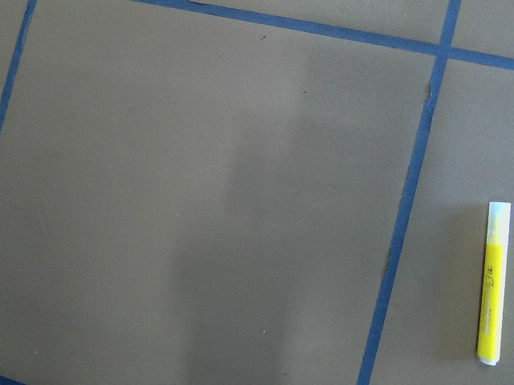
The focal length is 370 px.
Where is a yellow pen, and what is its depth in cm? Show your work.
Position in the image: (493, 286)
Opposite edges: (487, 364), (499, 202)
Span in the image = sqrt((499 - 487)^2 + (364 - 202)^2) = 162 px
Actual span ≈ 13.2 cm
Depth = focal length * actual span / span in the image = 370 * 13.2 / 162 = 30.1 cm
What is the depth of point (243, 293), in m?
0.336
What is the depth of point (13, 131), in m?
0.371
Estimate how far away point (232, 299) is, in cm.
33.7
